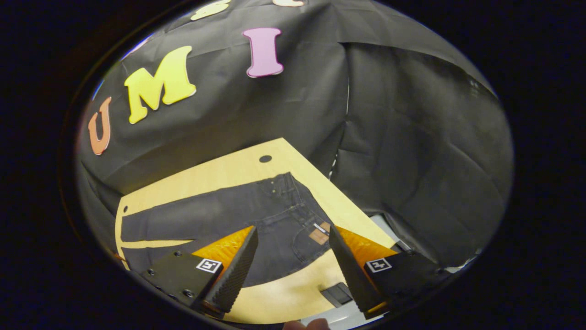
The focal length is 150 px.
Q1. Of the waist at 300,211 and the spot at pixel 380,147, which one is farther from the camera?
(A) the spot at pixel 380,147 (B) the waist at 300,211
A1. A

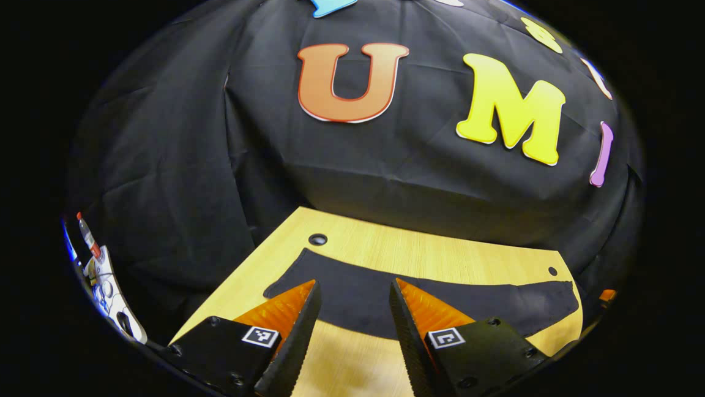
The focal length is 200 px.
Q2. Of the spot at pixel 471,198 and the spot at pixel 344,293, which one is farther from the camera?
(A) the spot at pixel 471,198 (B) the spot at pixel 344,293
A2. A

